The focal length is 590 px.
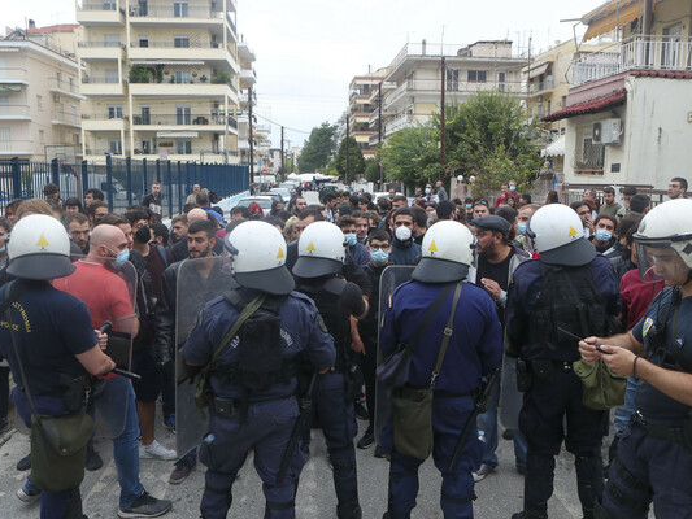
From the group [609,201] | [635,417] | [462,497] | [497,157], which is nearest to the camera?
[635,417]

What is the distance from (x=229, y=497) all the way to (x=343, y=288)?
1.35 meters

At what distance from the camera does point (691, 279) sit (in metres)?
2.42

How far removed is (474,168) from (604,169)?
950 centimetres

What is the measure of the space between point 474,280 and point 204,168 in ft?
73.5

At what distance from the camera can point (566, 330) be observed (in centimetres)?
326

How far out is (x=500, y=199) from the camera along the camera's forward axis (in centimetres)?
1201

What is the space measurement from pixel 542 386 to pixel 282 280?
1640 mm

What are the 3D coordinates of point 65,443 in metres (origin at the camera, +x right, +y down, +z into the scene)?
(-1.42, 0.93, 3.00)

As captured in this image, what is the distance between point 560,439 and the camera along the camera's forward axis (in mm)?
3476

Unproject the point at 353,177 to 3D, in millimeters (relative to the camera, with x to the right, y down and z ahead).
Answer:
(962, -10036, 71432)

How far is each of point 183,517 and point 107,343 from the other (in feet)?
4.29

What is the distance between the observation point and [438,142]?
3073 centimetres

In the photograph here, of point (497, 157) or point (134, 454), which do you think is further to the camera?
point (497, 157)

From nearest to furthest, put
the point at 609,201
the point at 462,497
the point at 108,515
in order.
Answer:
the point at 462,497 < the point at 108,515 < the point at 609,201

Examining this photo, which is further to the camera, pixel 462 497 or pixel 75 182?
pixel 75 182

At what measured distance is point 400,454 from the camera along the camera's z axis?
338 centimetres

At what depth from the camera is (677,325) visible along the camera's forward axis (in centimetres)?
246

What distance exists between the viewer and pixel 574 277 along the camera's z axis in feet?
10.9

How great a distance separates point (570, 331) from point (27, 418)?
2.98 m

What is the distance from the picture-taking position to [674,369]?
2449mm

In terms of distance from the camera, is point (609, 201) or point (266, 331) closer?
point (266, 331)

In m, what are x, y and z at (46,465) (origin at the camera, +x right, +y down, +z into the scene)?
(-1.53, 1.05, 3.02)
